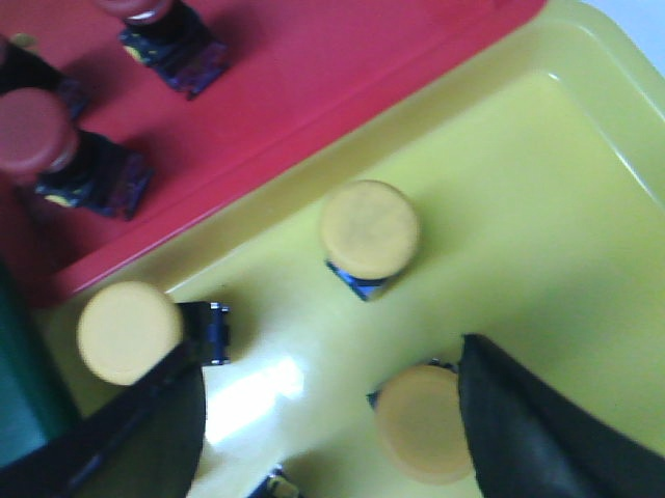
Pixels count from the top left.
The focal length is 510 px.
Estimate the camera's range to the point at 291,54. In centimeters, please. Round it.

~29 centimeters.

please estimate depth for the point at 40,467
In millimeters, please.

~68 millimeters.

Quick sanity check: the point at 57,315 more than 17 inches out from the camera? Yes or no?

No.

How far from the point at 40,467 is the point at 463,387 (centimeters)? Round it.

~8 centimeters.

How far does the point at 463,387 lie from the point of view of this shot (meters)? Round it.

~0.11 meters.

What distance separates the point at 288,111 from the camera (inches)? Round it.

~11 inches.

